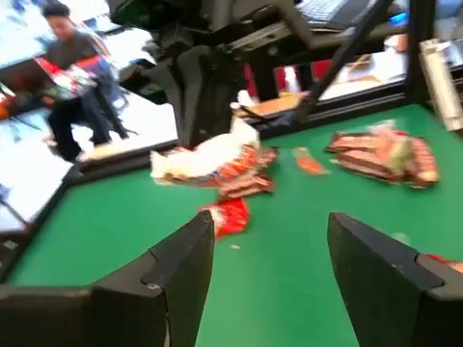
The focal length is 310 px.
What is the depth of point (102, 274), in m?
0.437
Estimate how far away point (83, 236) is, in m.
0.519
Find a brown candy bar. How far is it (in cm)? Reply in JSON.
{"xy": [364, 141], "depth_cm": 47.2}
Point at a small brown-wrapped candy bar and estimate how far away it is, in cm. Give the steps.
Position in the image: (248, 186)
Opposite edges: (217, 191), (272, 182)
Apparent size = sqrt((272 - 217)^2 + (191 - 182)^2) = 56 px
Physical size: about 8.5 cm
Distance = focal length * physical size / apparent size = 310 * 8.5 / 56 = 47.1 cm
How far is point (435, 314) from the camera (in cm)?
5.5
